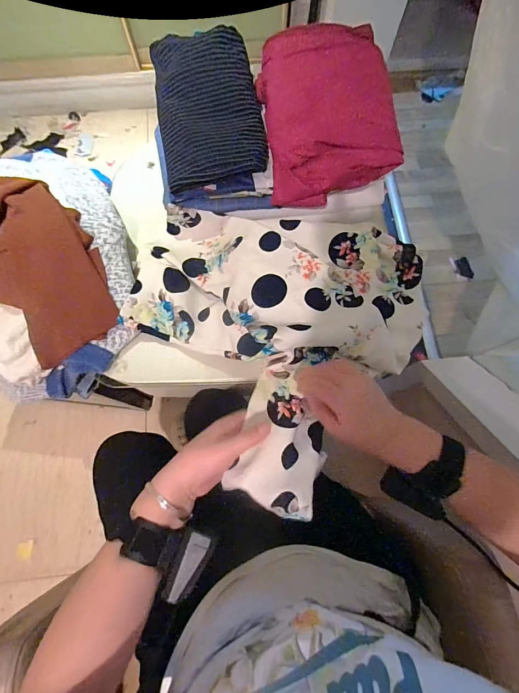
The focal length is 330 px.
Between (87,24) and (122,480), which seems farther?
(87,24)

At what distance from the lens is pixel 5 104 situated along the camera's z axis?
140.5 centimetres

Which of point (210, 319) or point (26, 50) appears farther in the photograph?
point (26, 50)

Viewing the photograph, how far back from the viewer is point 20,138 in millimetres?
1374

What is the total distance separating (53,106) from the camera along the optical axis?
149.1cm

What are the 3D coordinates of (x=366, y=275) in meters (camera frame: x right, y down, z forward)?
(0.153, -0.101, 0.473)

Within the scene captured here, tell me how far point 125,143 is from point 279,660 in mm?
1699

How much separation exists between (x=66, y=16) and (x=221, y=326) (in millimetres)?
1637

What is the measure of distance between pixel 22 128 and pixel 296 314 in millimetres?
1647

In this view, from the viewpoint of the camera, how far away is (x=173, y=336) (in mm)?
567

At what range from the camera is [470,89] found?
2.040 ft

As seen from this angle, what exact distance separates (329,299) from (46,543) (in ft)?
3.729

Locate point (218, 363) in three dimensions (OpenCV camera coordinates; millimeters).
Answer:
(-71, 29, 571)

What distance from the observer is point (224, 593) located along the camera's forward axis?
432 mm

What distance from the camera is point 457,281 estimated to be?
3.808 feet

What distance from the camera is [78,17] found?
4.311ft

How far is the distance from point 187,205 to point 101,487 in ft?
1.732

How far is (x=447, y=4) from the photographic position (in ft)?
3.660

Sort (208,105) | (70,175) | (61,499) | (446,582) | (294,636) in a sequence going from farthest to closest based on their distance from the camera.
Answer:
(61,499)
(70,175)
(208,105)
(446,582)
(294,636)

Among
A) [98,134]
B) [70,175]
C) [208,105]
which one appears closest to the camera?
[208,105]

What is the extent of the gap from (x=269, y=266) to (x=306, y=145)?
0.181 m

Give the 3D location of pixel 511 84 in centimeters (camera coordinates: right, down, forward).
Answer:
(42.0, -43.8, 55.3)
